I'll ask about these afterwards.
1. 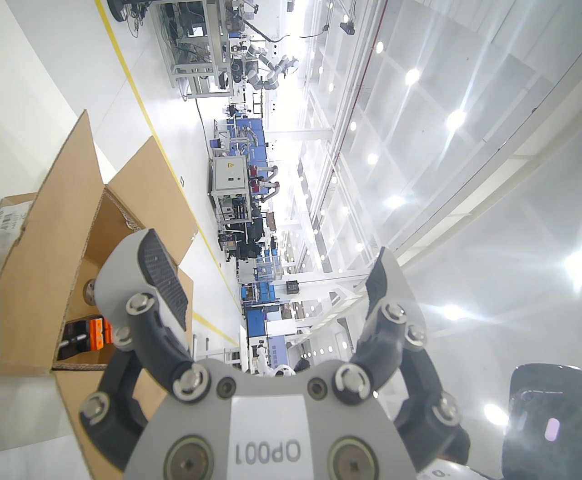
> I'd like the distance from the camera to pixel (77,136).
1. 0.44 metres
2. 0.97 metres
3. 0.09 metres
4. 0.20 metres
4. 0.20 metres
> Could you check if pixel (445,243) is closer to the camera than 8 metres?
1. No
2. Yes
2. Yes
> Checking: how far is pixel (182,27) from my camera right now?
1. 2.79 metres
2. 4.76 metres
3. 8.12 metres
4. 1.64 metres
1. 2.79 metres
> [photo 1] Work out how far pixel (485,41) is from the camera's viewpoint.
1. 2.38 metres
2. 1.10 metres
1. 2.38 metres
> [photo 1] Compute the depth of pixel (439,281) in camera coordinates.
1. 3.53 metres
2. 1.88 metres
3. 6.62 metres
1. 3.53 metres
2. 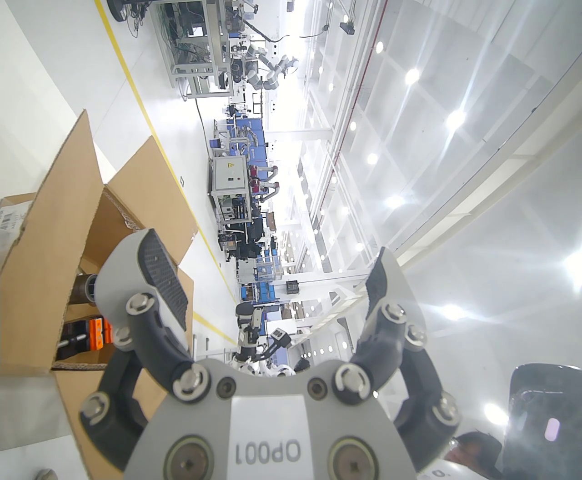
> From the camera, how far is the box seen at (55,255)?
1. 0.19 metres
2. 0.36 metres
1. 0.19 metres
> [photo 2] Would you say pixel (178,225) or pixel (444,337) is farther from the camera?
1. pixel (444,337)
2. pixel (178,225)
1. pixel (444,337)
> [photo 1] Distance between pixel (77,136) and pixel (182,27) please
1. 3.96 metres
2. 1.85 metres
1. 3.96 metres
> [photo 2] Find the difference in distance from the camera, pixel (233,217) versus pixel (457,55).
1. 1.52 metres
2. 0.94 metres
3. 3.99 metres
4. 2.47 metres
4. 2.47 metres
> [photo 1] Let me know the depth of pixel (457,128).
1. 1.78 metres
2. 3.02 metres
2. 3.02 metres
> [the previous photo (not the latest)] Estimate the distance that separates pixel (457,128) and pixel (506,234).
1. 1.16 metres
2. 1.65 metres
2. 1.65 metres
